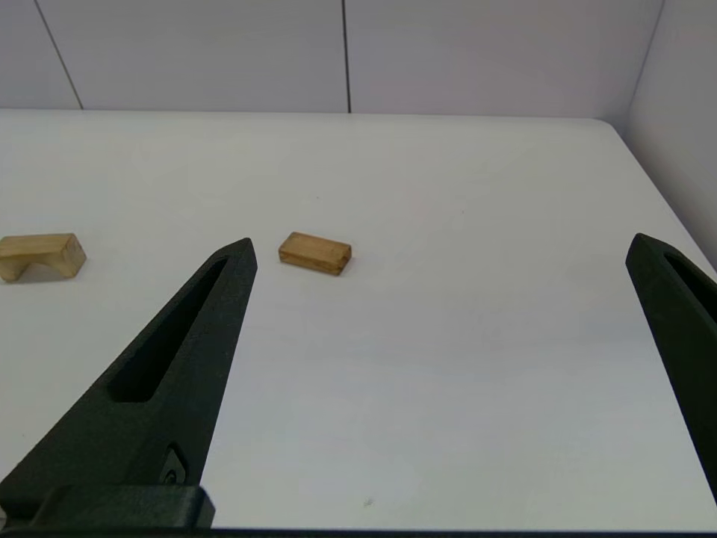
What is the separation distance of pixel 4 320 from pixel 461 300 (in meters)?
0.35

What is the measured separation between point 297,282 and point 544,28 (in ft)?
1.44

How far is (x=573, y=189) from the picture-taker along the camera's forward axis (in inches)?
19.54

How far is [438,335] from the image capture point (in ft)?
1.14

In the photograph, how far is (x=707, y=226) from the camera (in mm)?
445

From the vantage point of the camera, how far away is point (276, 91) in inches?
25.73

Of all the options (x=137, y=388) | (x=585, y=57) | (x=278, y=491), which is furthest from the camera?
(x=585, y=57)

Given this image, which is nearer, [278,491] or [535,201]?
[278,491]

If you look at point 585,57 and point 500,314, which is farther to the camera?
point 585,57

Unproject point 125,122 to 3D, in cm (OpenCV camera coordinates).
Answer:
(-31.2, -19.6, 67.3)

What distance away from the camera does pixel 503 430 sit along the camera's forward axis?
0.927 ft

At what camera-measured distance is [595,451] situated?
10.55 inches

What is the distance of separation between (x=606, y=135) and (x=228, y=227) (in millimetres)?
476

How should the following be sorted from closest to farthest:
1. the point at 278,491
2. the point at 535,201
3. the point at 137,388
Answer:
the point at 137,388
the point at 278,491
the point at 535,201

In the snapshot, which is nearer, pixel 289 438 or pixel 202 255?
pixel 289 438

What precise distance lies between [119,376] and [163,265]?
371 millimetres

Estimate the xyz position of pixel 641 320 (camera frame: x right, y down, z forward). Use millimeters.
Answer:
(213, 39, 345)

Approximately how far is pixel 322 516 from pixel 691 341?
217 mm

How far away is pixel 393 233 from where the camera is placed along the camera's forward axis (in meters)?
0.45

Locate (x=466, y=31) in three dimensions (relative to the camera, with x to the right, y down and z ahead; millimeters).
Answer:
(132, -289, 576)

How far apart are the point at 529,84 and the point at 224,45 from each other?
0.39 m

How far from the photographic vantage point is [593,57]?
0.58 metres

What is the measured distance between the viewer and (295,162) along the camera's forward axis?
1.864ft
